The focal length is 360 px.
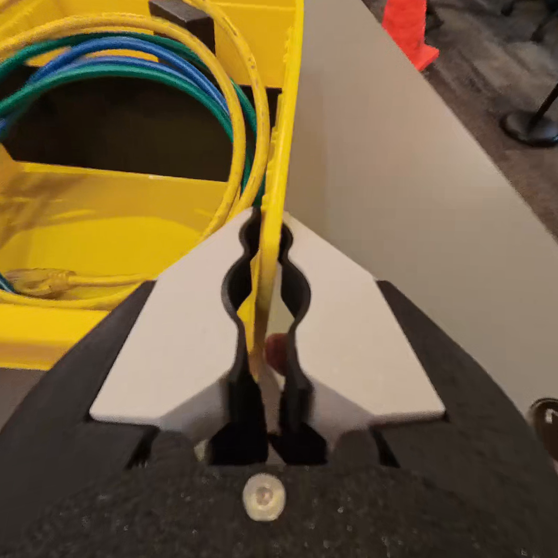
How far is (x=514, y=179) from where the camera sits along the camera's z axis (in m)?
1.348

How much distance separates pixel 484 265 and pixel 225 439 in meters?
0.195

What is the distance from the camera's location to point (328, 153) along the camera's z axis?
0.299 meters

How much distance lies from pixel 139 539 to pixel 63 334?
0.347 feet

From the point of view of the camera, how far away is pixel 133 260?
0.218 m

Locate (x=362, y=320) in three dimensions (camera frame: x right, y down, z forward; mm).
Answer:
(19, 9, 85)

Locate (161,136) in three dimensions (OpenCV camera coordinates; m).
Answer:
(-0.078, -0.095, 0.228)

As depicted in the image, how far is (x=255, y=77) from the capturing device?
0.526 feet

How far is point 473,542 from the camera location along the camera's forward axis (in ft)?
0.161

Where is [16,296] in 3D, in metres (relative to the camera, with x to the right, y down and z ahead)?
(-0.118, 0.007, 0.160)

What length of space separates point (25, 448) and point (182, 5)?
28.7 cm

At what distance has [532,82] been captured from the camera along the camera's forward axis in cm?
178.5

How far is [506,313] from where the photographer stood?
225mm

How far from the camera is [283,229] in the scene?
0.120 meters

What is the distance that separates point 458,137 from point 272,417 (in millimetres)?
298

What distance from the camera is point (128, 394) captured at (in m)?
0.069
